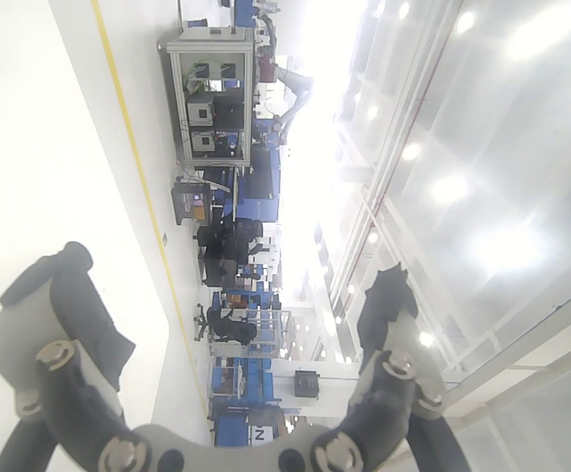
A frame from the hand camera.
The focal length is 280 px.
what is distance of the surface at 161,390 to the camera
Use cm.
272.7 cm
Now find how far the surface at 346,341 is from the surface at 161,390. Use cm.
686.5 cm
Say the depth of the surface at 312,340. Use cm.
826.3 cm
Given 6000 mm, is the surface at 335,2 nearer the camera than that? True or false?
false
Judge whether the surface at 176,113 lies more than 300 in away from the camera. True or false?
false
